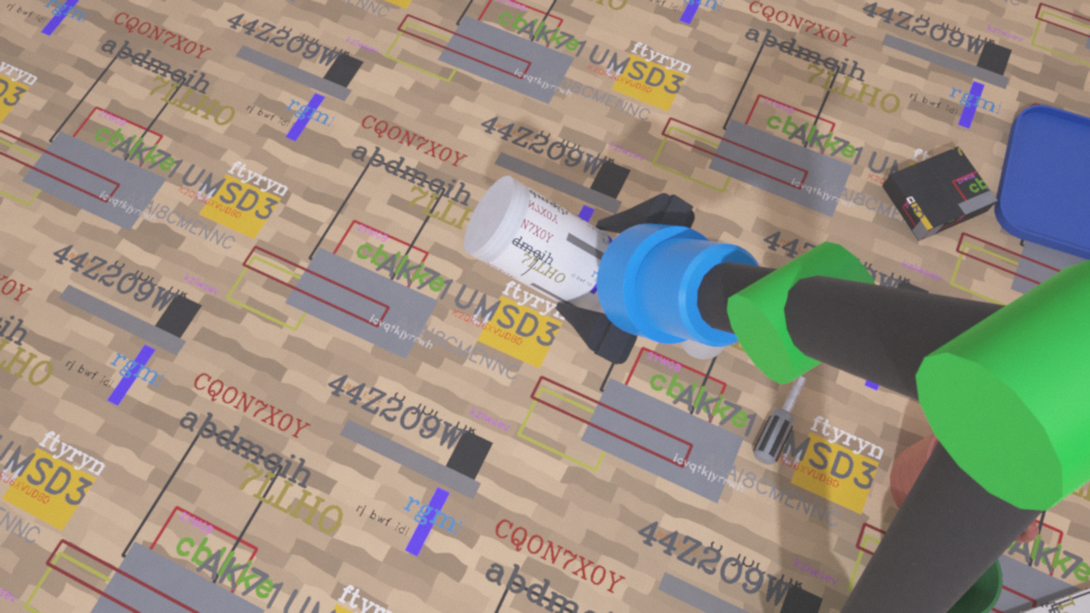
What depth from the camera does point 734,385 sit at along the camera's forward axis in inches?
35.26

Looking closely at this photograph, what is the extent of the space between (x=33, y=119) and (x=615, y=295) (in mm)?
781

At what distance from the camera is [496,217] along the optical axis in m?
0.671

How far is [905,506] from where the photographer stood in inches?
14.97

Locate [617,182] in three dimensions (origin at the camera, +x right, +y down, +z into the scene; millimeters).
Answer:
(79, -136, 981)

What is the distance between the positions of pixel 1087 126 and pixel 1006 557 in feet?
1.637

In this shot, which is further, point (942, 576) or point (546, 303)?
point (546, 303)

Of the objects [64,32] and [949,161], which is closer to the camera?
[949,161]

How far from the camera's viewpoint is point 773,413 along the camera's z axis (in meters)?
0.869

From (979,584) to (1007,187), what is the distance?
0.445 meters

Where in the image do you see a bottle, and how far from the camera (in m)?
[537, 243], 0.672 m

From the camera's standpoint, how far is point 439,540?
0.841 meters

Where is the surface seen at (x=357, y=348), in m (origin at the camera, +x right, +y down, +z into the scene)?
(-0.190, 0.042, 0.911)

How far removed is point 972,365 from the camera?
0.259 m

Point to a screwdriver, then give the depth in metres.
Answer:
(778, 427), 0.857 metres

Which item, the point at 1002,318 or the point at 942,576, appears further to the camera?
the point at 942,576

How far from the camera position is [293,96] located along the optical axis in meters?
1.024

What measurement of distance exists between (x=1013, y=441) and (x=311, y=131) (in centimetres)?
87.7

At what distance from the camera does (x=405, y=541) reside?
841mm
